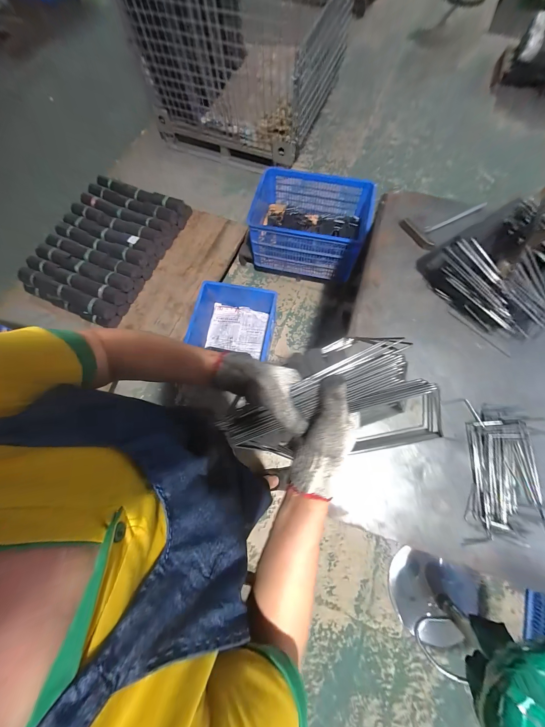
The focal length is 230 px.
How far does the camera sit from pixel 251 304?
138.3 cm

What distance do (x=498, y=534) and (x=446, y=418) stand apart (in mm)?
245

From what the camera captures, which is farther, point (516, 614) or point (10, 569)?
point (516, 614)

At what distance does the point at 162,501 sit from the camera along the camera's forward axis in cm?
20.9

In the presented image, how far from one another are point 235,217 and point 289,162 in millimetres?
615

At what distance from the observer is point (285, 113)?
5.022 ft

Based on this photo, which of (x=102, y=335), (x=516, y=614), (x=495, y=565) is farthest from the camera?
(x=516, y=614)

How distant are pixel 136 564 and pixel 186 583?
0.045 m

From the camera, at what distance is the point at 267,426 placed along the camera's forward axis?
32.2 cm

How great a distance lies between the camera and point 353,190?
4.004ft

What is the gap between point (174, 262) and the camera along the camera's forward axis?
1478mm

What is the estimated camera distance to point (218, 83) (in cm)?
149.9

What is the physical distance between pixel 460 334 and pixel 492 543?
1.542 ft

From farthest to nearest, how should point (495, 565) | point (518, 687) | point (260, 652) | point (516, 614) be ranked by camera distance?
point (516, 614)
point (518, 687)
point (495, 565)
point (260, 652)

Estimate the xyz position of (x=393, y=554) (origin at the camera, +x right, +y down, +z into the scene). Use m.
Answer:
(0.548, 0.862, 1.048)

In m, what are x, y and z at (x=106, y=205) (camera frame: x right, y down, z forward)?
(-1.053, -1.002, 1.473)

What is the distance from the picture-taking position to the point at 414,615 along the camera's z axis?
3.170 ft

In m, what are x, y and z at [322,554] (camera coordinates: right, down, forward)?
(0.231, 0.880, 1.070)

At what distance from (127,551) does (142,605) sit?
34mm

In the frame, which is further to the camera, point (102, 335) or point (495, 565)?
point (495, 565)

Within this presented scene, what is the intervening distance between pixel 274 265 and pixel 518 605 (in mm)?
1926

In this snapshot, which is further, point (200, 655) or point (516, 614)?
point (516, 614)

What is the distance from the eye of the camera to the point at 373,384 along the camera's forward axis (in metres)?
0.279
